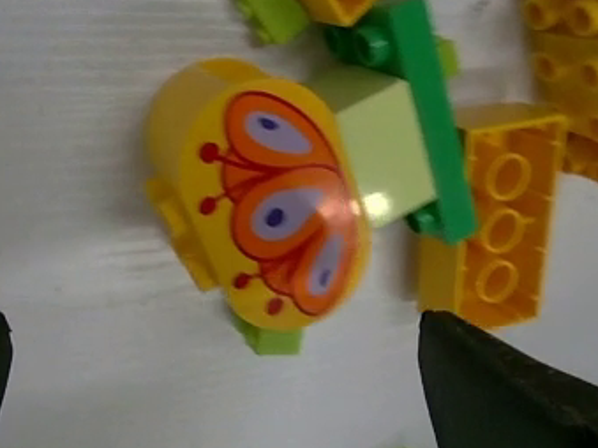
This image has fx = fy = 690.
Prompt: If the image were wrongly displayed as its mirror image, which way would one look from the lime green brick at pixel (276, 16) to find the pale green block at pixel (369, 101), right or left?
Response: Left.

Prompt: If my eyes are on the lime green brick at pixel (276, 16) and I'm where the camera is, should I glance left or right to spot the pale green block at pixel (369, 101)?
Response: Right.

